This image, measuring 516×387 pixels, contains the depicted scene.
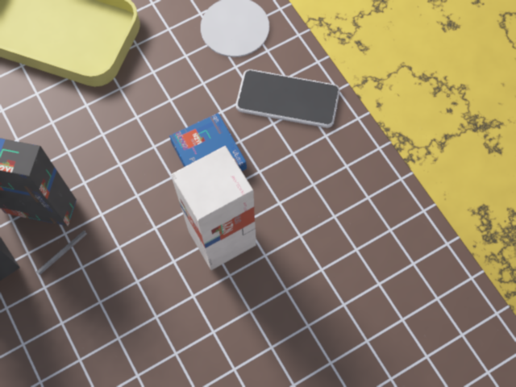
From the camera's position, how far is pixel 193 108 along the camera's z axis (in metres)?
1.086

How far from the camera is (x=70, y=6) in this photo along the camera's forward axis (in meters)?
1.151

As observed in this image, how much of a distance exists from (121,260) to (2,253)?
0.154 meters

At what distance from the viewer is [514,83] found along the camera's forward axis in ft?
6.865

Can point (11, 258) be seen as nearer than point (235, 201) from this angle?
No

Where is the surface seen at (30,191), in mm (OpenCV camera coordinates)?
(-280, -2, 910)

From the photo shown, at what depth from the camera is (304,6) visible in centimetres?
219.9

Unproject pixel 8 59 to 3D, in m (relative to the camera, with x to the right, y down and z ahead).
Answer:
(-0.378, -0.203, 1.121)

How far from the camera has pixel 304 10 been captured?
2193 mm

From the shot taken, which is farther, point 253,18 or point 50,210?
point 253,18

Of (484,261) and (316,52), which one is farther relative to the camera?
(484,261)

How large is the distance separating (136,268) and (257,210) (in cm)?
18.3

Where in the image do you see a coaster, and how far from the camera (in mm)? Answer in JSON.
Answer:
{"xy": [235, 27], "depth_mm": 1132}

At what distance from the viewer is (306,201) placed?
102.9 cm

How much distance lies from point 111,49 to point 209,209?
1.389ft

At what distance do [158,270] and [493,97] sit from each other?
1392mm

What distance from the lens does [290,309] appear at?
97.4cm

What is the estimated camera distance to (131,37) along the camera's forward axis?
1.119 metres
